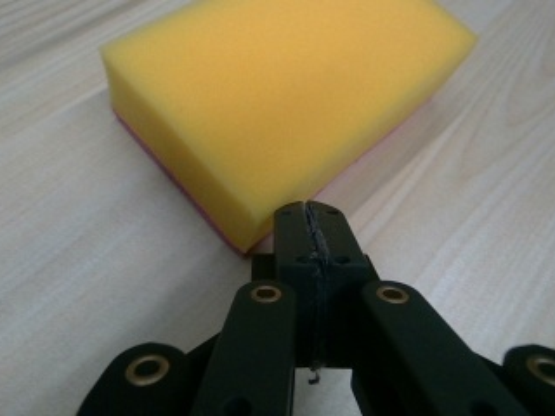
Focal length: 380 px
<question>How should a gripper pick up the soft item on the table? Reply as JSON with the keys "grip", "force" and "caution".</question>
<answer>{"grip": "open the jaws and close them on opposite sides", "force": "gentle", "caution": "it is soft and will compress if squeezed hard"}</answer>
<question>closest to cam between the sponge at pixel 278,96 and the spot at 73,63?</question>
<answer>sponge at pixel 278,96</answer>
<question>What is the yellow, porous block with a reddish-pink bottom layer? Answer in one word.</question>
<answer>Sponge</answer>
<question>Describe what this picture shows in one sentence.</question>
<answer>A black robotic gripper with closed jaws is positioned in front of a yellow sponge with a reddish-pink underside, lying on a pale wood-grain surface.</answer>
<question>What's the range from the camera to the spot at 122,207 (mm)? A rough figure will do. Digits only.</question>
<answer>120</answer>
